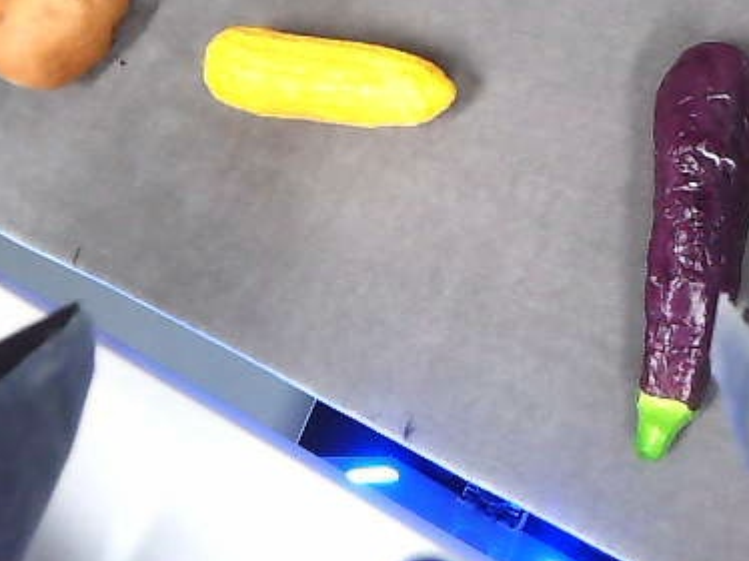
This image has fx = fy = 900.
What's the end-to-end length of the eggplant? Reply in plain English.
A ruler laid along the eggplant would read about 5.9 inches.
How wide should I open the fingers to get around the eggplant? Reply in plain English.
The real-world width of the eggplant is close to 1.4 inches.
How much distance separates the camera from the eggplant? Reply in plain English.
Along the camera's viewing axis, the eggplant is 14.0 inches out.
